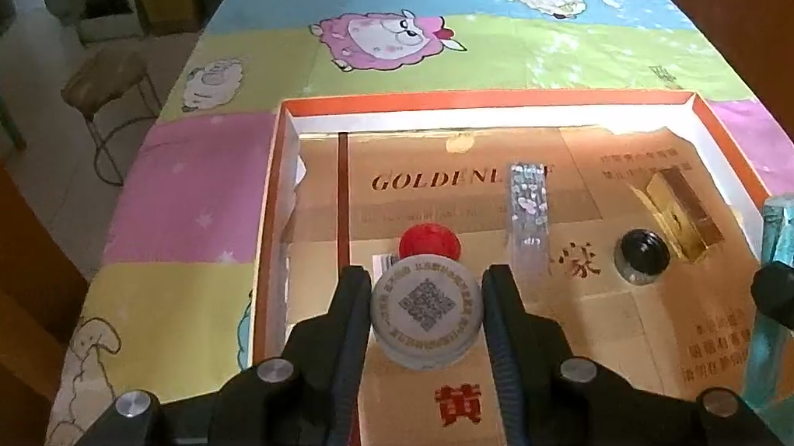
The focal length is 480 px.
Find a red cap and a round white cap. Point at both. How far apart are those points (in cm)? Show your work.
Red cap: at (429, 241), depth ≈ 23.5 cm
Round white cap: at (425, 315), depth ≈ 11.6 cm
Gap in the image plane ≈ 0.2 cm
Depth gap = 23.5 - 11.6 = 11.9 cm
Straight-line distance = sqrt(gap in the image plane^2 + depth gap^2) = sqrt(0.2^2 + 11.9^2) = 11.9 cm
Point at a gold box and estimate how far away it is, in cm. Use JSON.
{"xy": [682, 224], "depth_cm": 25.1}
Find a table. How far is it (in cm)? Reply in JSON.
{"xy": [497, 56], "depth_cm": 39.4}
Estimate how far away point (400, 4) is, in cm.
45.8
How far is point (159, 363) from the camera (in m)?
0.189
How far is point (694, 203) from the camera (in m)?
0.254
